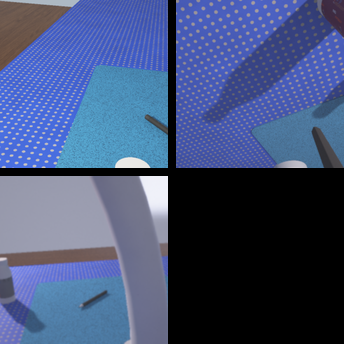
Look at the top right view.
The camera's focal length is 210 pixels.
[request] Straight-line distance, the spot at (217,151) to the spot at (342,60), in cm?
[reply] approx. 34.8 cm
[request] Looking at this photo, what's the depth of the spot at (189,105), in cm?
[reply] approx. 39.8 cm
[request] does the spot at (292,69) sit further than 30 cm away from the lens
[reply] yes
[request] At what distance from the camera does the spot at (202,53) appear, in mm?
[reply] approx. 326 mm
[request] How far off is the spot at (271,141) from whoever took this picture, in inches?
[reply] approx. 19.9 in
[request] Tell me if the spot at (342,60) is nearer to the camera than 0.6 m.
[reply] yes
